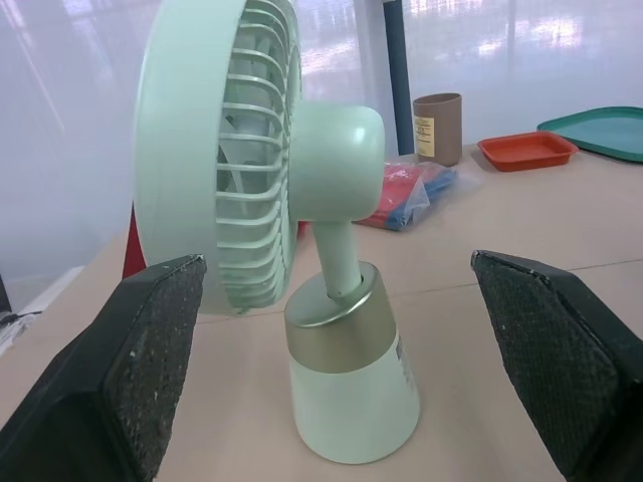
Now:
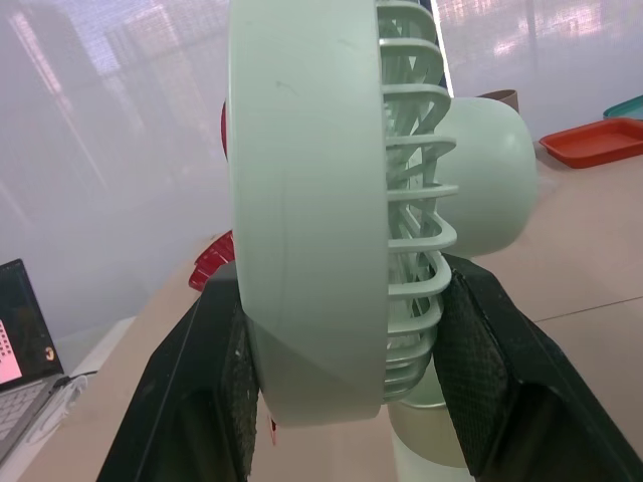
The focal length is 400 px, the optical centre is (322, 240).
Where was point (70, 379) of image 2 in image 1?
[18, 316]
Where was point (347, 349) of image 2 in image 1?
[221, 249]
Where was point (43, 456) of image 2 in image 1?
out of view
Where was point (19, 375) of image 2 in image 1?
out of view
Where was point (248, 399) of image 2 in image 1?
on the gripper
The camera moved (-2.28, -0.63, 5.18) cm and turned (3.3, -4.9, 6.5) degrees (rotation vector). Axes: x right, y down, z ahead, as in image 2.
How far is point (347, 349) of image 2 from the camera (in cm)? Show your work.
In image 1: (221, 249)
Lens distortion: small
Corrected for the turn = (221, 249) rotated by (-3.3, 4.9, -6.5) degrees = (259, 281)
Shift in x = 259 - 347 = -88 px
Pixels from centre = 259 - 322 = -63 px
Depth = (focal length · move right - pixels from centre · move ahead) / shift = (400 · (-2.28) - (-63) · 5.18) / (-88) = (-912 - (-326.34)) / (-88) = -585.66 / (-88) = 6.7 cm
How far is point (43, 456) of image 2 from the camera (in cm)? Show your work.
In image 1: out of view, so can't triangulate
Estimated depth ≈ 37.6 cm
